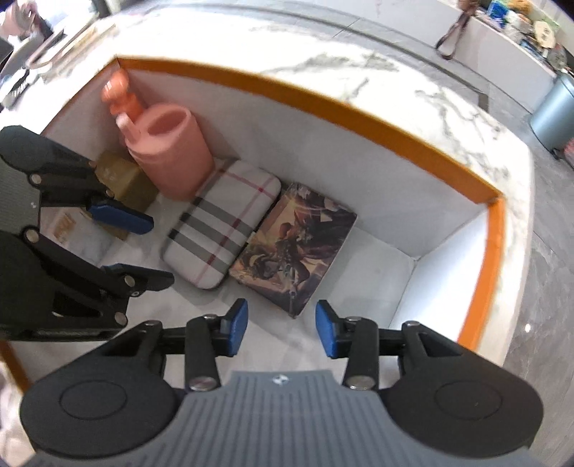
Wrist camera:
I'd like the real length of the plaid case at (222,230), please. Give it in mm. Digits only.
104

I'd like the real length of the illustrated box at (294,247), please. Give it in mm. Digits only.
86

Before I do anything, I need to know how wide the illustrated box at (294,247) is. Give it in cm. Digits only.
5.8

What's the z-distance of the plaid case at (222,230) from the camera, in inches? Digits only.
7.7

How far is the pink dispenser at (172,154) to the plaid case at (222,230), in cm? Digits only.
6.8

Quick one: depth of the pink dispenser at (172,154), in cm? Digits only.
17.6

